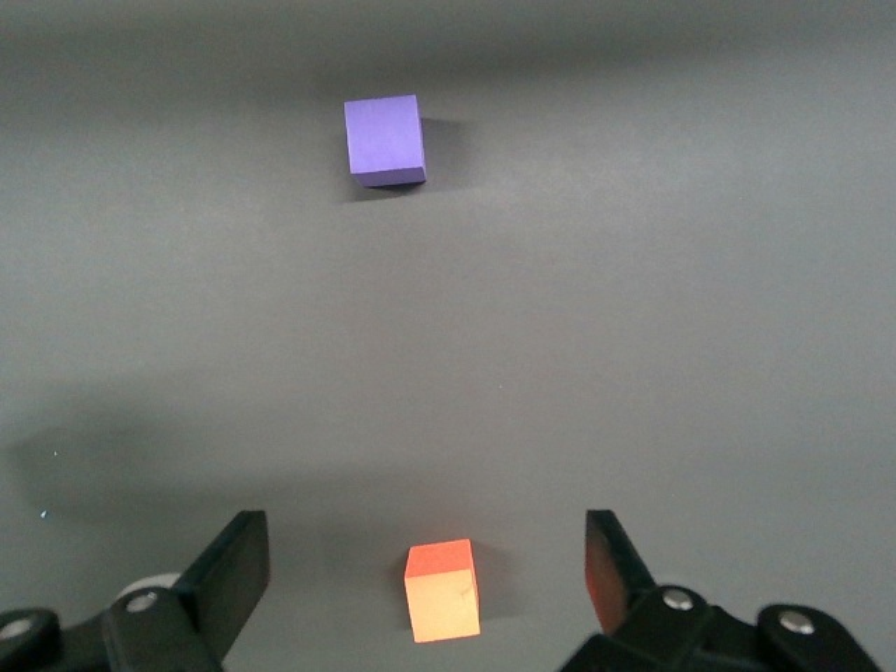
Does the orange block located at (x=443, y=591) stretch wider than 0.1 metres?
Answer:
nope
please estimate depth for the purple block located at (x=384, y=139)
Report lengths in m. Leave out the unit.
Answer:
0.446
